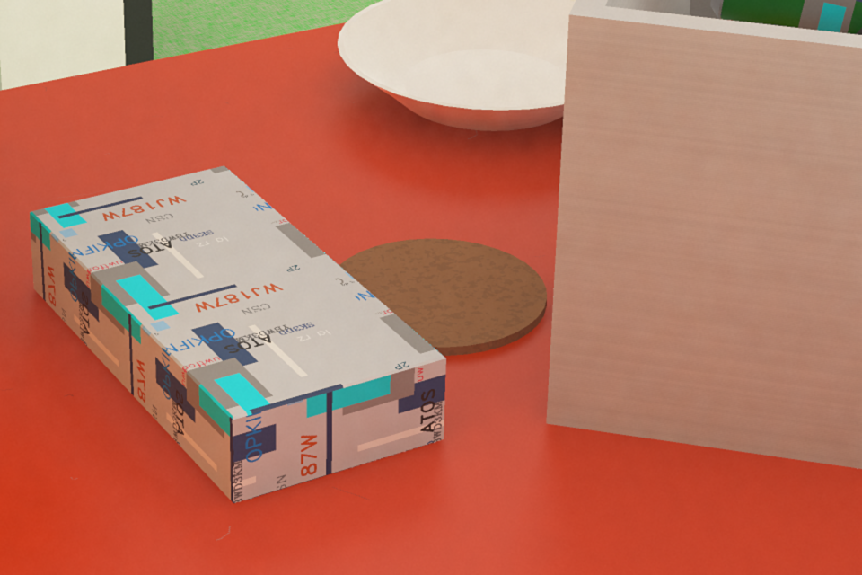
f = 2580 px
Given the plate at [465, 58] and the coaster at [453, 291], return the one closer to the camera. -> The coaster.
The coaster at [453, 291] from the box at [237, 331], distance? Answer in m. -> 0.130 meters.
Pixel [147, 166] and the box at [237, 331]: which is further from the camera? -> Pixel [147, 166].
